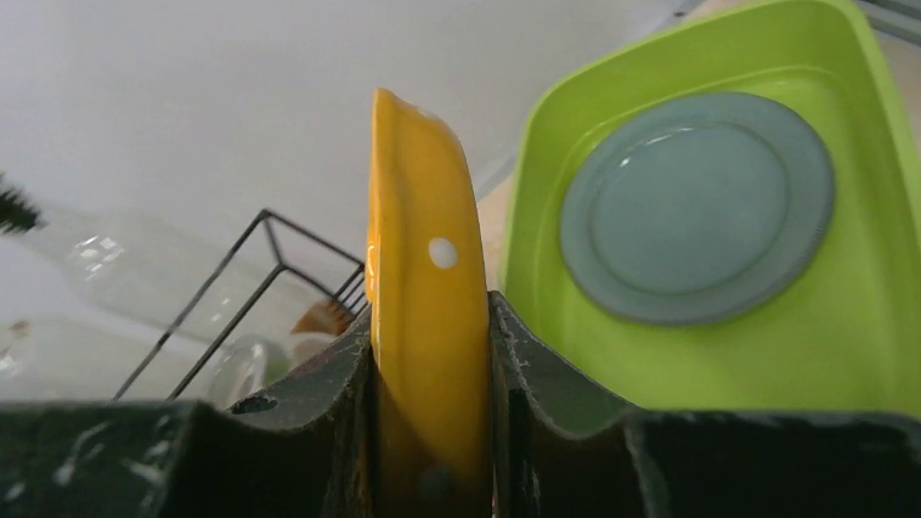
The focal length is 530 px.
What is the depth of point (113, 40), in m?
0.45
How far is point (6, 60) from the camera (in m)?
0.43
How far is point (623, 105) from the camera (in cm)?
52.1
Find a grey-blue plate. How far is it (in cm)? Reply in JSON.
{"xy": [698, 208], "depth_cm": 43.9}
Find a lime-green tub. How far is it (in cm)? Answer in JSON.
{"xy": [845, 347], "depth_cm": 33.9}
